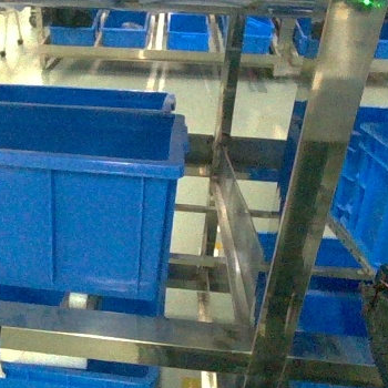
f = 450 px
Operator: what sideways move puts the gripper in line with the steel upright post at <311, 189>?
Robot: 12.7 centimeters right
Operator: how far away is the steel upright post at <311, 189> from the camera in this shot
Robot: 35.8 centimeters
